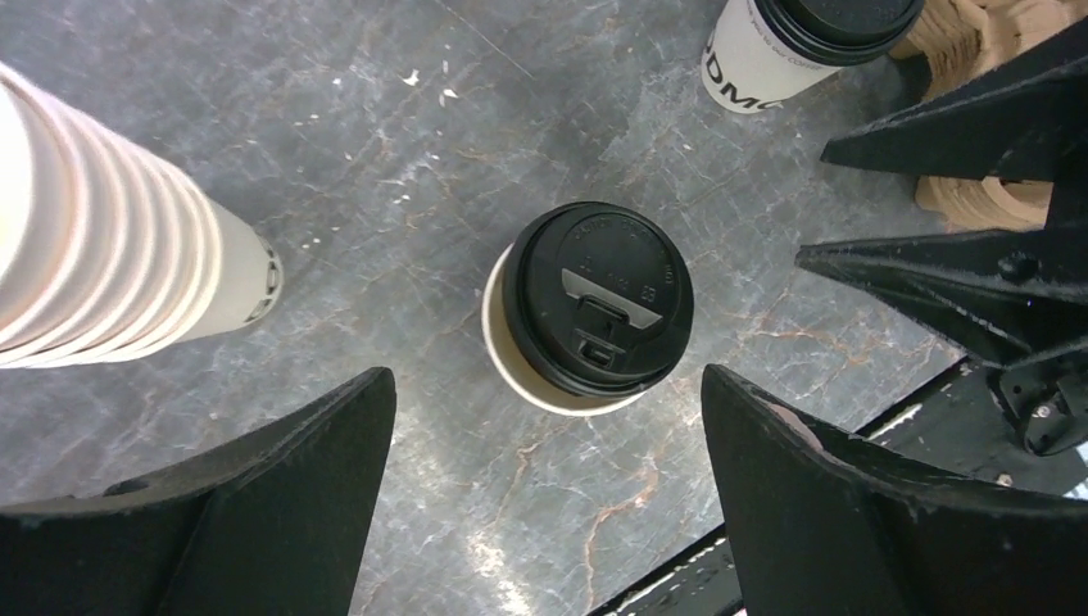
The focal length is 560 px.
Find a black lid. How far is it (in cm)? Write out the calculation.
Position in the image: (598, 307)
Edges: (597, 203), (597, 395)
Size in pixels = 395 - 203 = 192 px
Physical size ~ 8.4 cm
Depth = focal length * physical size / size in pixels = 560 * 8.4 / 192 = 24.5 cm
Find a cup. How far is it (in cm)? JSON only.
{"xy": [783, 41], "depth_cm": 27.0}
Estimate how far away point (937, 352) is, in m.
0.39
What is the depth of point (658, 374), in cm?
23.8
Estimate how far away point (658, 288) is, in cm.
24.4
